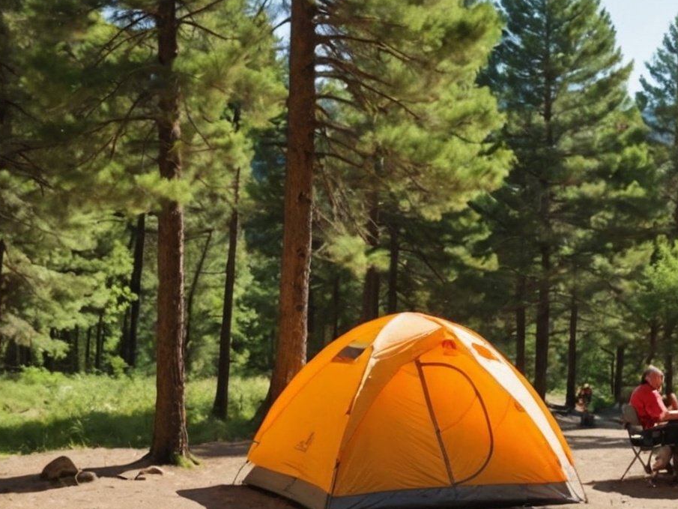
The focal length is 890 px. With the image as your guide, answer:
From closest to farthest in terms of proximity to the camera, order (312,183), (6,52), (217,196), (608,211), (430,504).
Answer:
(430,504)
(312,183)
(6,52)
(217,196)
(608,211)

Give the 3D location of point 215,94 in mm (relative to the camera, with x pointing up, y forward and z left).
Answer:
(1863, 10709, 1423)

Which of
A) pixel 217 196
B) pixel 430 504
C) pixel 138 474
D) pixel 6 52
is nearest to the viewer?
pixel 430 504

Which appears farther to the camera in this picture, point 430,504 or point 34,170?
point 34,170

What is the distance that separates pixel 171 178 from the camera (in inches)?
438

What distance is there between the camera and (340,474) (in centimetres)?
811

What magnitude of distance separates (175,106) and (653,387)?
6.59 meters

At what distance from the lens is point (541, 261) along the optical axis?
2566 cm

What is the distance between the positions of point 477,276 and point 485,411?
51.5ft

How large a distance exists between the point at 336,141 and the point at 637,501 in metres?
6.34

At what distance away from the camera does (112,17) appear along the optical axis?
1158 centimetres

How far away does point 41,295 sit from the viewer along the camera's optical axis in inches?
811

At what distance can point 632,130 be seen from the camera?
26.3 m

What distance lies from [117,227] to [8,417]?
16.5 m

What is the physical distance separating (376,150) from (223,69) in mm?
2697

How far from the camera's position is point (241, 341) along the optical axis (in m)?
40.5

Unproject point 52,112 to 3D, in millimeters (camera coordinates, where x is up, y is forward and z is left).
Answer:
(1687, 11149, 3398)

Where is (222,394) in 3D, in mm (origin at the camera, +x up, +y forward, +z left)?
(-3171, 20306, 2584)

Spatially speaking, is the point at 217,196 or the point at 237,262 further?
the point at 237,262

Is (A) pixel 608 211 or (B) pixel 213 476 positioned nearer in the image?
(B) pixel 213 476

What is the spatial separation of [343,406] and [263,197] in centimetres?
1257

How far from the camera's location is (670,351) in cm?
2718

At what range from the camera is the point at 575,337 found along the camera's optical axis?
1076 inches
